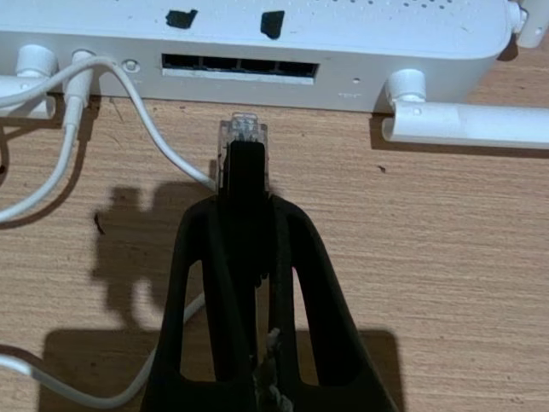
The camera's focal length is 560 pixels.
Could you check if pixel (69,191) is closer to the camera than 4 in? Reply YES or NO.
NO.

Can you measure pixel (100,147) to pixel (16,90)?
It's about 1.4 in.

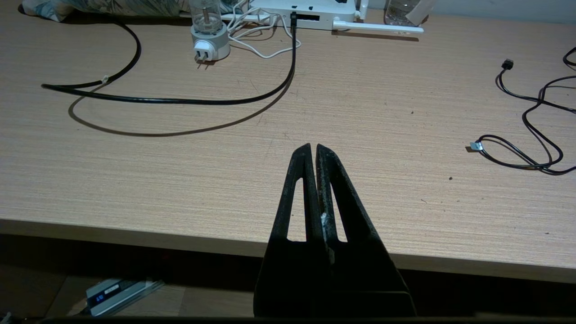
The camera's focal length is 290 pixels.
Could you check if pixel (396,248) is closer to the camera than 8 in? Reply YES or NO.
NO.

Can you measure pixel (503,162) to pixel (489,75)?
It's about 7.7 in.

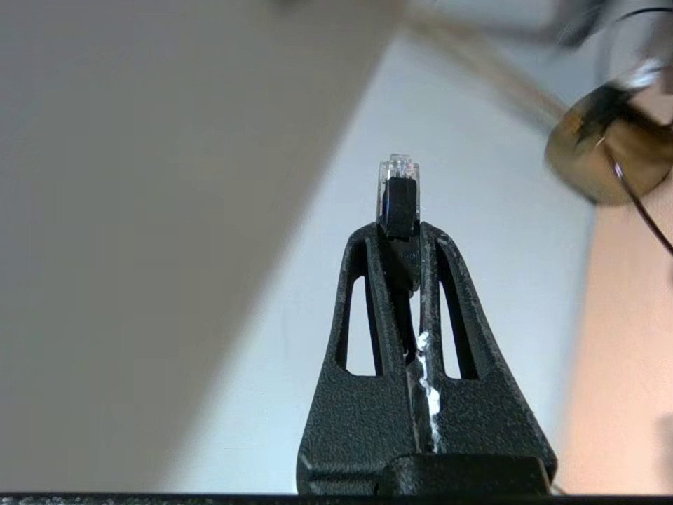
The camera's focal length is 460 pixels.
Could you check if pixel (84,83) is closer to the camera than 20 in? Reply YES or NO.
YES.

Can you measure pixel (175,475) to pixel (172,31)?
It's about 16.0 in.

